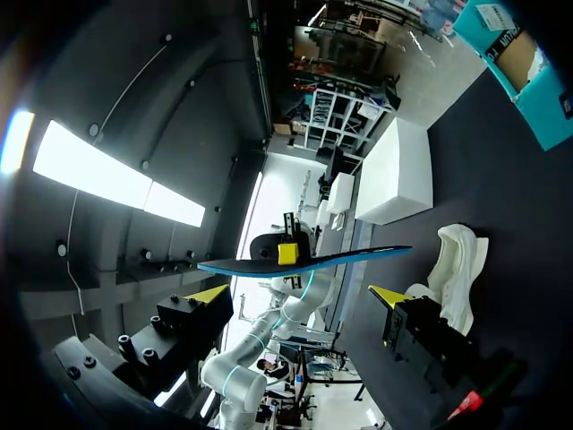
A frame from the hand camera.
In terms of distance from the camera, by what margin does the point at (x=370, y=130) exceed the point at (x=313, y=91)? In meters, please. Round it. approx. 0.8 m
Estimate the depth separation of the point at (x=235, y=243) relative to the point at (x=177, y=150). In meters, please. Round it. approx. 2.3 m
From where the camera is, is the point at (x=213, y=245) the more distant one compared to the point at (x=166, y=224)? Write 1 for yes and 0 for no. 1
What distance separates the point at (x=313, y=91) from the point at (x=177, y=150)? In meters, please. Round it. approx. 2.5 m
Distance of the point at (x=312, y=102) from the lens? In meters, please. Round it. approx. 3.1 m
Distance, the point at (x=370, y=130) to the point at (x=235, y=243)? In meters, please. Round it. approx. 4.3 m
